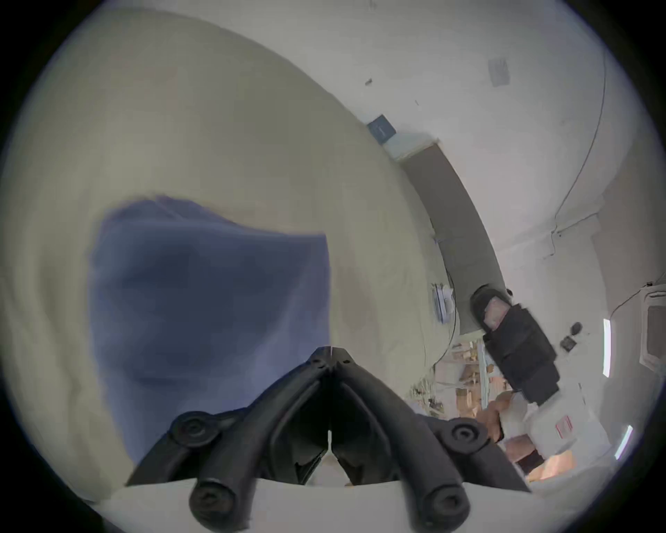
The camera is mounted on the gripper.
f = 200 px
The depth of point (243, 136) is 0.19 meters.
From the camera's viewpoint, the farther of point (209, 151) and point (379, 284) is point (379, 284).
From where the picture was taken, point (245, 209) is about 0.18 meters away.
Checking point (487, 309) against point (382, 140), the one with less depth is point (487, 309).
